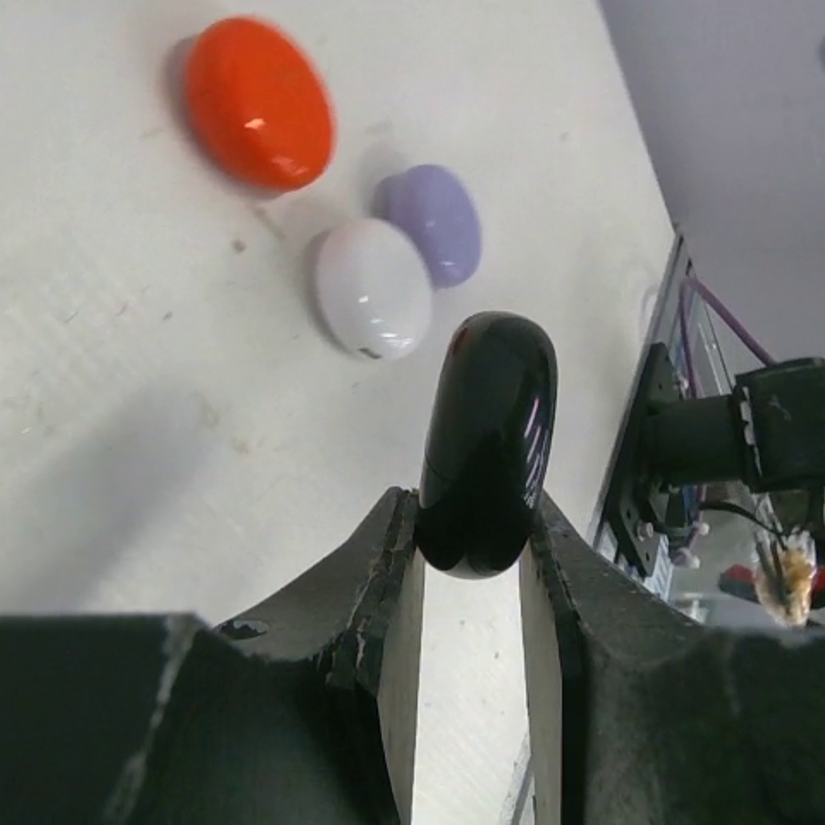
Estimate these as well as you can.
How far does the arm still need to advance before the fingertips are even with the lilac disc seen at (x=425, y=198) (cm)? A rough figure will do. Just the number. 15
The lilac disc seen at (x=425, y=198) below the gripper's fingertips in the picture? No.
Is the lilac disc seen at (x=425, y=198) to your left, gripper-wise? Yes.
